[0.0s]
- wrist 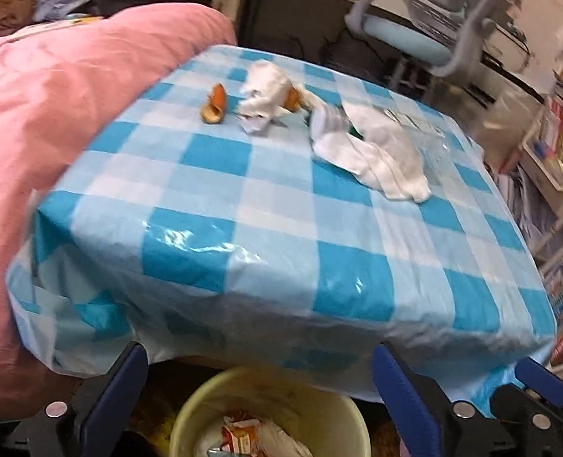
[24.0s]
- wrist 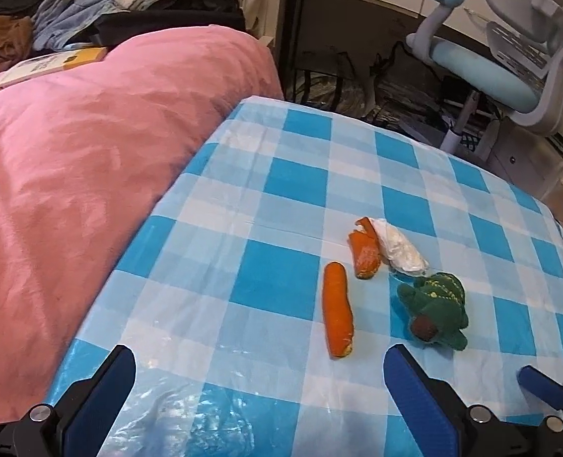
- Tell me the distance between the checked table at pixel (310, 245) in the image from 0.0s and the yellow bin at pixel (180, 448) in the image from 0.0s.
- The distance is about 229 mm.
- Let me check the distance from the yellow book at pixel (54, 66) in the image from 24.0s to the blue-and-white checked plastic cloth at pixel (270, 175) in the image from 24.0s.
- Looks like 475 mm.
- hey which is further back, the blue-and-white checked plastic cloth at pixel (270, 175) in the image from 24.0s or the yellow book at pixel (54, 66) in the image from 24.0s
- Looks like the yellow book.
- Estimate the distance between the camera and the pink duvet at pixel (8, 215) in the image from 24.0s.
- It's about 157 mm away.
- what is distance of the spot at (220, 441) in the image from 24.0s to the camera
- Looks like 132 mm.
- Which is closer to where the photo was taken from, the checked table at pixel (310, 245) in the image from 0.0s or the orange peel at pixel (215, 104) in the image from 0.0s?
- The checked table is closest.
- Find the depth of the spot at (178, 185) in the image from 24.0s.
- That's 253 mm.
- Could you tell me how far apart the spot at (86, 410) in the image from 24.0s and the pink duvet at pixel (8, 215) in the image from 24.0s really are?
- Best guess: 179 mm.
